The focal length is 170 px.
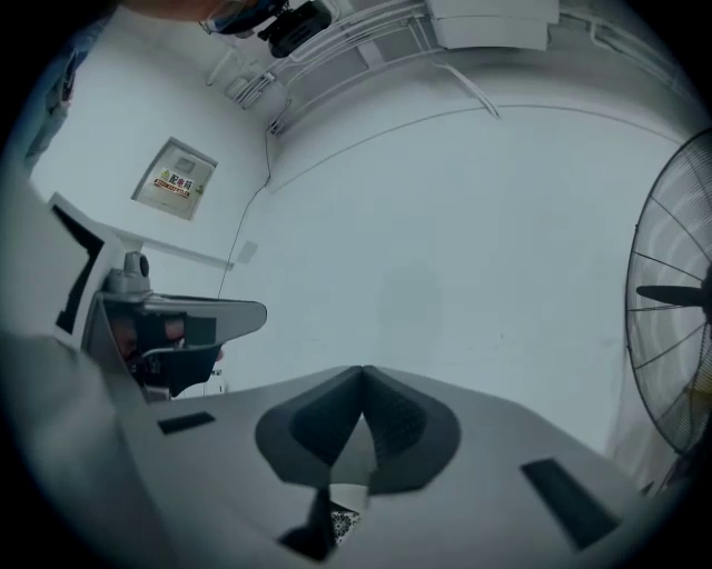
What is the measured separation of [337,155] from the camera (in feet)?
3.177

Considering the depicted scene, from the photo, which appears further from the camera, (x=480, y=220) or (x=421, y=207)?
(x=421, y=207)

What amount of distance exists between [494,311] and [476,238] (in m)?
0.255

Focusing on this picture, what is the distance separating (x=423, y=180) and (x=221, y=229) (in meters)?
1.367

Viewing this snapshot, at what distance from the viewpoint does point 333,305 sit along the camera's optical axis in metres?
0.727

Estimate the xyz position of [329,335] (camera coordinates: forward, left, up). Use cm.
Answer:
(70.1, 12.8, -22.6)

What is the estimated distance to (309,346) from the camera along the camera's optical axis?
73.8cm

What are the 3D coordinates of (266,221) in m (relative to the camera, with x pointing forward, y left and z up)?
(1.198, 0.743, 0.488)

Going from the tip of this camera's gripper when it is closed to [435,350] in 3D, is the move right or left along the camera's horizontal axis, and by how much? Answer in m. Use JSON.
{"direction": "right", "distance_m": 0.254}

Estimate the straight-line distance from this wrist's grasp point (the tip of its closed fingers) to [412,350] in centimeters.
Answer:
49.9

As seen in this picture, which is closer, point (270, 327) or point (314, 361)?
point (314, 361)

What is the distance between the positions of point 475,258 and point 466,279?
0.080 metres

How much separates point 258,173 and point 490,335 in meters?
1.987

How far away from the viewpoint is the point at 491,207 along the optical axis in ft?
1.621

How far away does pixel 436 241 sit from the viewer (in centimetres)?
57.2

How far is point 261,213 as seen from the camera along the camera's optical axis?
1.247m

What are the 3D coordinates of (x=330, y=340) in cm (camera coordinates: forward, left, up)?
(69.3, 12.3, -24.8)

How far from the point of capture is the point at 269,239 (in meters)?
1.106

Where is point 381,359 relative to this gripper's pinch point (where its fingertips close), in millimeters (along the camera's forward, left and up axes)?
(471, -85, -227)

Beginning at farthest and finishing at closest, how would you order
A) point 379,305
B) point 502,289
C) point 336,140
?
point 336,140
point 379,305
point 502,289

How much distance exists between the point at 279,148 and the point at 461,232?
2.063m

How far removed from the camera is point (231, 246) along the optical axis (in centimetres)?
108.5

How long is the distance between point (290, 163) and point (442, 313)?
162.5 centimetres

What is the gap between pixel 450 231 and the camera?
0.555 meters

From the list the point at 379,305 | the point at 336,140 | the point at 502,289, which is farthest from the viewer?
the point at 336,140

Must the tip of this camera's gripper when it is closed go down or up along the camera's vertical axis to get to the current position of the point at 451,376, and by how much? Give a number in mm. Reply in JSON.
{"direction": "down", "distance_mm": 245}
